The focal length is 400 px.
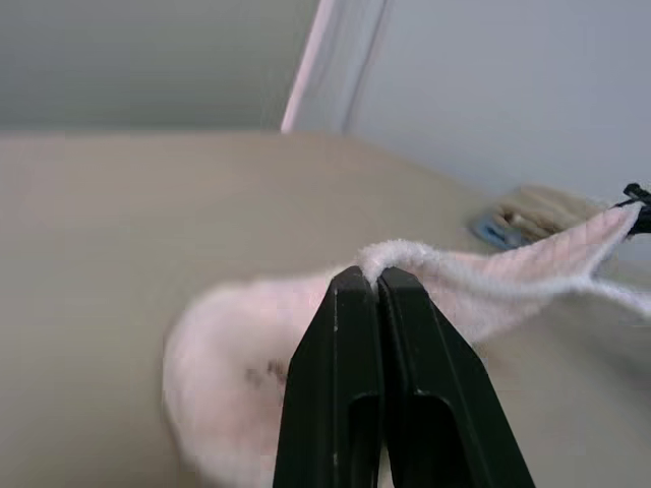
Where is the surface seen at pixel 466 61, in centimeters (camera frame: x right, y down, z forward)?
(29.3, -38.5, 82.8)

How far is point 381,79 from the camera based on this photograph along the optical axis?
93.0 cm

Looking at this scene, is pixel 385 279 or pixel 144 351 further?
pixel 144 351

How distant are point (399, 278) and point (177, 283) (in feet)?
0.737

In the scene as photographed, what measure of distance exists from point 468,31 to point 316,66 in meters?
0.380

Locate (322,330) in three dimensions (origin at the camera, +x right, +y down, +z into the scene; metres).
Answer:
(0.000, 0.015, 0.070)

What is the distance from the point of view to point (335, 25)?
3.186ft

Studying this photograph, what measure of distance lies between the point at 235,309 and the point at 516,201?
0.469 metres

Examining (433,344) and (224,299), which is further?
(224,299)

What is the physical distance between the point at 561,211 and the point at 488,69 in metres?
0.420

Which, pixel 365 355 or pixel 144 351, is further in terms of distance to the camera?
pixel 144 351

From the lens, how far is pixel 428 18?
2.782 ft

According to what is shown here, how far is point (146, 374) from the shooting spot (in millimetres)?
213

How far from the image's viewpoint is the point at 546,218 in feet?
1.720

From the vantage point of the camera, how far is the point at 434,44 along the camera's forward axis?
33.51 inches

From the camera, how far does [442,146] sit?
88.1cm

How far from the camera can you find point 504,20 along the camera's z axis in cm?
79.0
